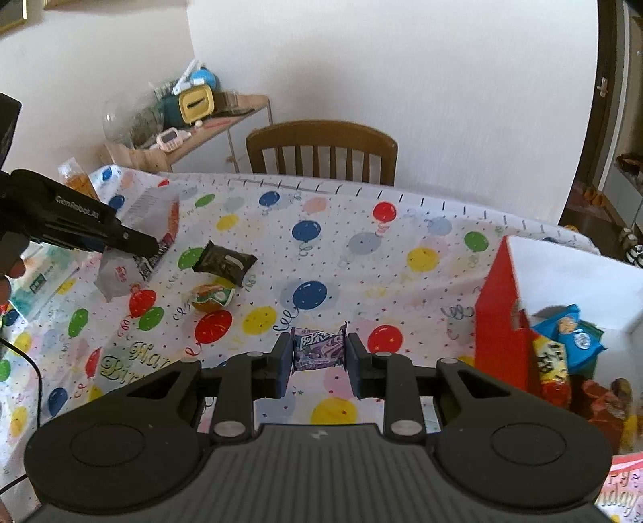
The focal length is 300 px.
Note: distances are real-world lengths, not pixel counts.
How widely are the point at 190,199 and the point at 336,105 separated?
0.743 m

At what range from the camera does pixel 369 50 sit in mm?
836

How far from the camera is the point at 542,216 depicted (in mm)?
996

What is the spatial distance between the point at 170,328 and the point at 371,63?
40.50 inches

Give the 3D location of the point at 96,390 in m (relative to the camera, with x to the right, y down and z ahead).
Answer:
(-0.257, 0.141, 0.256)

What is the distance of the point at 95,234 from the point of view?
0.158m

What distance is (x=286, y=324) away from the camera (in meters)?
0.331

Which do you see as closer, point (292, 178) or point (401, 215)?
point (401, 215)

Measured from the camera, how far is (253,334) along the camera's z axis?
323 millimetres

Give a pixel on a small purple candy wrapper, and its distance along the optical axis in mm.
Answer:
(318, 347), 136 mm

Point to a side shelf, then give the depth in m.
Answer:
[213,142], 0.843 m

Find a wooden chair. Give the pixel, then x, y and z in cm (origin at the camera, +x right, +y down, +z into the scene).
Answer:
[323, 134], at (1.4, -37.2, 77.9)

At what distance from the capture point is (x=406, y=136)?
1022 mm

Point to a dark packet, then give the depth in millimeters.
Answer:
(225, 262), 376 millimeters

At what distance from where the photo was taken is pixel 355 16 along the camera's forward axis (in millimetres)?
755

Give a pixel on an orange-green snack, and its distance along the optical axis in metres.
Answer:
[211, 297], 0.325 metres

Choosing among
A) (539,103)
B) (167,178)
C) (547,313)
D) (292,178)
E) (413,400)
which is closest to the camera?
(413,400)

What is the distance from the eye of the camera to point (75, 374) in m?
0.282

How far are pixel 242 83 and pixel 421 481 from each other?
1348mm

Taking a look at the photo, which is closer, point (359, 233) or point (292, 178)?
point (359, 233)

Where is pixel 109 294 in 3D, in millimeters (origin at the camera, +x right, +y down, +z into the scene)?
(-184, 22, 218)

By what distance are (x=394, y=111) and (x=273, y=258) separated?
0.861 metres
